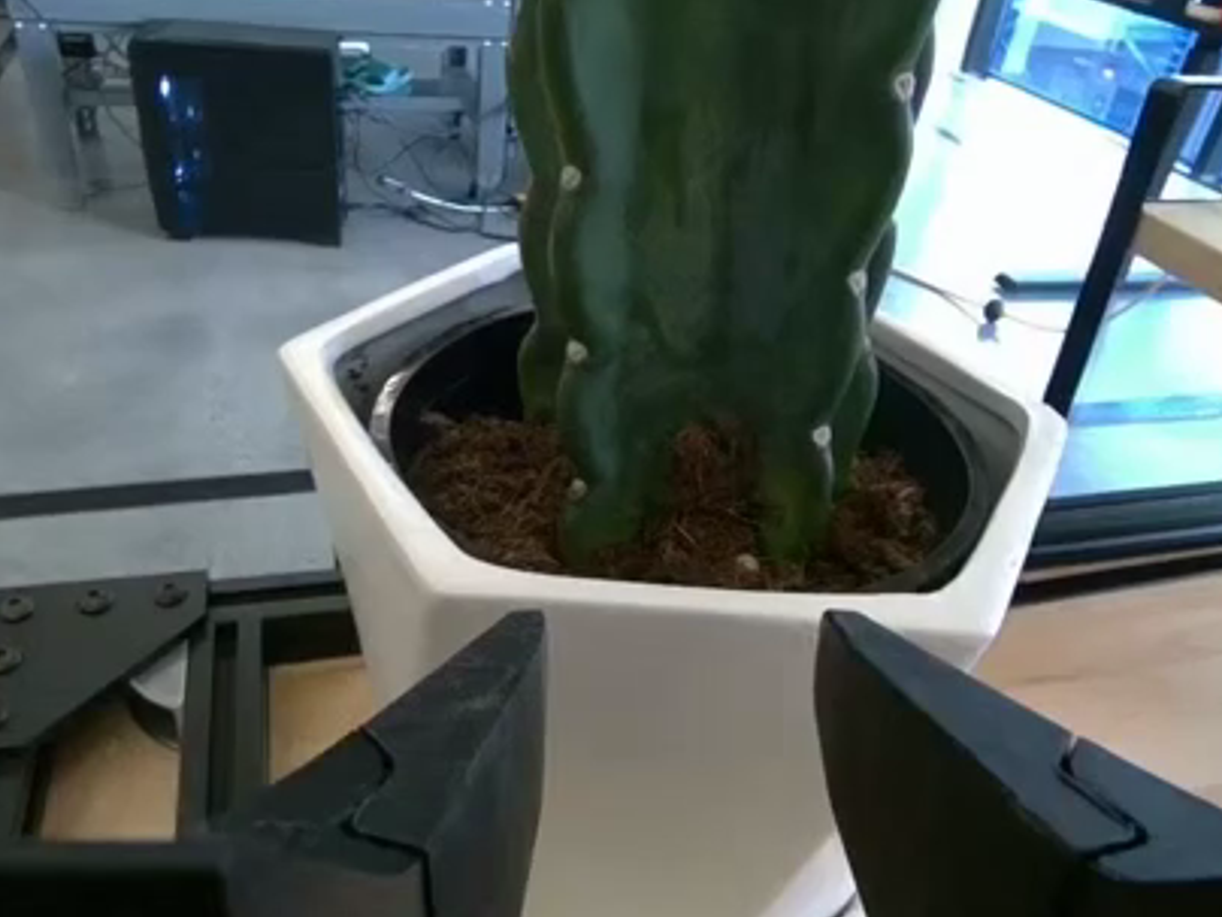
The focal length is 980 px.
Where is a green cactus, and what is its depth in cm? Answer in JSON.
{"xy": [715, 52], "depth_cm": 13.1}
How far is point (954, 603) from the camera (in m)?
0.148
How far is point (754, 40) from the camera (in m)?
0.130
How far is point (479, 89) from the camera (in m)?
2.818
